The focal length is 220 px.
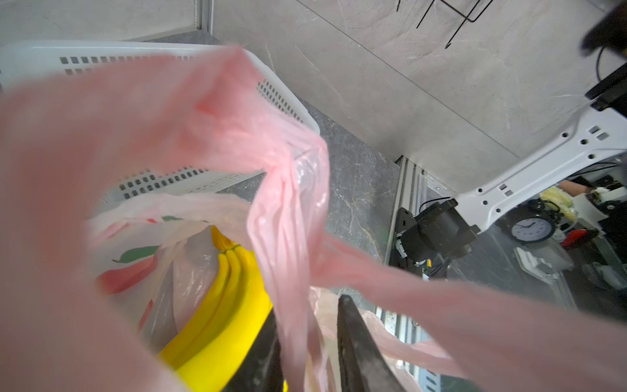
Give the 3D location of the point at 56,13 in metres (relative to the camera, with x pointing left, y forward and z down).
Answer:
(0.464, 0.393, -0.291)

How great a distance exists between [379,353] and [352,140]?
603mm

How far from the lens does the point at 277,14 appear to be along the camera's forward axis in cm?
61.0

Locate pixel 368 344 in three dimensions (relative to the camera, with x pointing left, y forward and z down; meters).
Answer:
(-0.017, 0.066, 0.044)

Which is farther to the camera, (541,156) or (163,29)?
(163,29)

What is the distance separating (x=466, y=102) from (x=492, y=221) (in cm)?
36.3

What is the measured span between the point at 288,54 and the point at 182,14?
1.009 ft

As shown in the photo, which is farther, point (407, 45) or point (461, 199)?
point (407, 45)

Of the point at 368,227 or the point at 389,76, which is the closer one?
the point at 368,227

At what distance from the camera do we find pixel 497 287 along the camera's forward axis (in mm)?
531

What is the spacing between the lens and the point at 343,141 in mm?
614

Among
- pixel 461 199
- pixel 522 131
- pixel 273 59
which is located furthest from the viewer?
pixel 273 59

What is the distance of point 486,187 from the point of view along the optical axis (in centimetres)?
33.1

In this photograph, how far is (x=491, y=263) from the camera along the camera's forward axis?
575 mm

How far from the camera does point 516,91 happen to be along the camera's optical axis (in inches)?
20.04

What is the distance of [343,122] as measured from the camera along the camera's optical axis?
0.718m

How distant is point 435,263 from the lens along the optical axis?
1.475ft

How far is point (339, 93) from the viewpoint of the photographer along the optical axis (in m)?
0.671

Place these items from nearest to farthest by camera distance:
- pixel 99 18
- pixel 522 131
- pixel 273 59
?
1. pixel 99 18
2. pixel 522 131
3. pixel 273 59

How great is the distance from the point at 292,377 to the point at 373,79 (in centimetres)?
66.1

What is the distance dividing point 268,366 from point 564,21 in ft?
2.291

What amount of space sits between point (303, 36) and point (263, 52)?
0.484 feet

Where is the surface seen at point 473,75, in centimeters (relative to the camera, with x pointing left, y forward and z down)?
(-38.2, 52.3, -24.9)
